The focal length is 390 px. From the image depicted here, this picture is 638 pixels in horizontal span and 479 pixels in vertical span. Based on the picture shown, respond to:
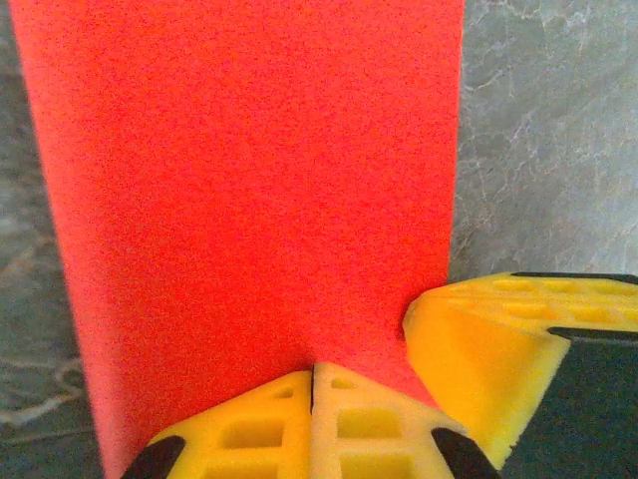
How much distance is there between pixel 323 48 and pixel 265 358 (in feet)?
0.21

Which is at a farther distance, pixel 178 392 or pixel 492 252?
pixel 492 252

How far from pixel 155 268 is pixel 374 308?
5.6 cm

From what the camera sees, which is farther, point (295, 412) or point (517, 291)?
point (517, 291)

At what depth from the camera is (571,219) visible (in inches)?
6.59

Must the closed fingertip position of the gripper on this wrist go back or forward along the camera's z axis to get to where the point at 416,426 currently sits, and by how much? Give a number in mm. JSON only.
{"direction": "back", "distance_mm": 30}

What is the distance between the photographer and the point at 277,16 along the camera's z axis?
68mm

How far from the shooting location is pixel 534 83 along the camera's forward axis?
125 mm

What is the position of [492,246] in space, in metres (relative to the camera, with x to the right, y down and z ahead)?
(0.060, 0.002, 0.132)

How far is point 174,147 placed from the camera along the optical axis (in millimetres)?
61

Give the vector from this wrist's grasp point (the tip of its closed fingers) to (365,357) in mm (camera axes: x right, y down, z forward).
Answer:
(12, -4, 8)

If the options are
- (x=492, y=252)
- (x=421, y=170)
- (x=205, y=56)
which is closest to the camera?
(x=205, y=56)

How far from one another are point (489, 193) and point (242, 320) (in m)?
0.09

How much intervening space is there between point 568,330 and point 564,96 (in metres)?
0.10

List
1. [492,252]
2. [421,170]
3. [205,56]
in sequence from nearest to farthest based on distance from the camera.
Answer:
[205,56] < [421,170] < [492,252]

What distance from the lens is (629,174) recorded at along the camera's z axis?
0.656 feet

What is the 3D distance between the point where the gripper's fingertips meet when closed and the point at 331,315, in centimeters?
1.8

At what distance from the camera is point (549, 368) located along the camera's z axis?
0.08m

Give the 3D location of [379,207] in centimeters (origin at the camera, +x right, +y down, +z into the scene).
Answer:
(1.5, -0.8, 9.2)

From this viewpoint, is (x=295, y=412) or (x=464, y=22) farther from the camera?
(x=464, y=22)

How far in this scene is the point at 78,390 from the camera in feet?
0.20

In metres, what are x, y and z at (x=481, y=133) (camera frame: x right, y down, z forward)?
(0.049, -0.031, 0.114)

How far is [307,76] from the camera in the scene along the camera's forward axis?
0.07 m

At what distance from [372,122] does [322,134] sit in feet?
0.05

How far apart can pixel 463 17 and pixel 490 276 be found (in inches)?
2.87

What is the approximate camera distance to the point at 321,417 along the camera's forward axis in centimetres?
6.6

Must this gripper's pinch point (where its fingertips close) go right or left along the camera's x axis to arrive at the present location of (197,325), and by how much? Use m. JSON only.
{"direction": "left", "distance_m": 0.022}
